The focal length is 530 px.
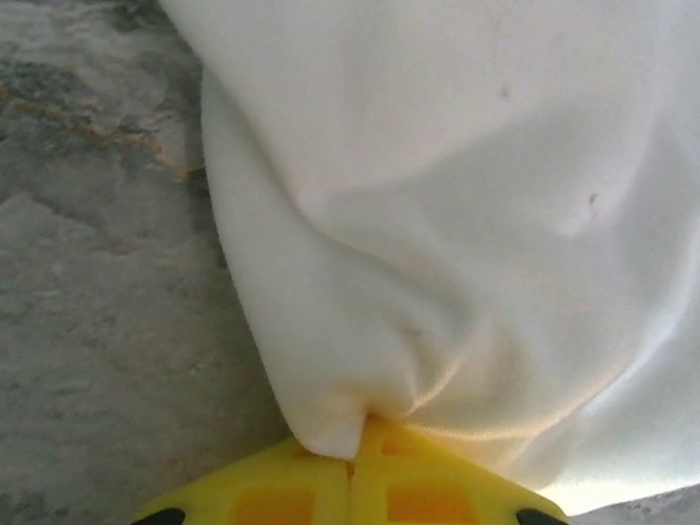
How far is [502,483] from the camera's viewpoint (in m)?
0.070

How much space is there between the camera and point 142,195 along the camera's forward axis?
0.070 metres

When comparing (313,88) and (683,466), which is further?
(683,466)

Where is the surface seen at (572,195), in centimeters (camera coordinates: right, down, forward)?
(4.3, -1.3, 10.3)

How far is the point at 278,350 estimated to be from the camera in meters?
0.077

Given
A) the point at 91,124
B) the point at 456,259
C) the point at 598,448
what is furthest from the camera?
the point at 598,448

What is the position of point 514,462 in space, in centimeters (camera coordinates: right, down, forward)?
(3.1, 3.8, 10.1)

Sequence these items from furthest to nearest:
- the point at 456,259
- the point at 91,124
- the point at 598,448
the point at 598,448
the point at 456,259
the point at 91,124

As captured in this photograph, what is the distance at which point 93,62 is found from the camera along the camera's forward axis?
0.210 ft

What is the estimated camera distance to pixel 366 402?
82 mm

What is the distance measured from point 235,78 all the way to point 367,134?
21mm

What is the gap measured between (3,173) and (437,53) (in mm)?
65

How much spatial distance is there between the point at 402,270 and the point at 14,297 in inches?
2.10

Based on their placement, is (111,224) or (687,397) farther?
(687,397)

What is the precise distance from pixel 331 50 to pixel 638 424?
0.099 m

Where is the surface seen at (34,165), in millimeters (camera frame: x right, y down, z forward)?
(-39, -12, 63)

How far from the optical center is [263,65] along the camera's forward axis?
71 millimetres

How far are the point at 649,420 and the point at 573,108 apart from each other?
6.9 centimetres

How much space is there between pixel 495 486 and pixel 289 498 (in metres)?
0.027

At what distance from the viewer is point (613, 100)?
0.351ft

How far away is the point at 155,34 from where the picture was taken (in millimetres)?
67

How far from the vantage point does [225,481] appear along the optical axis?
71mm

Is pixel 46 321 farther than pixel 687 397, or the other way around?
pixel 687 397
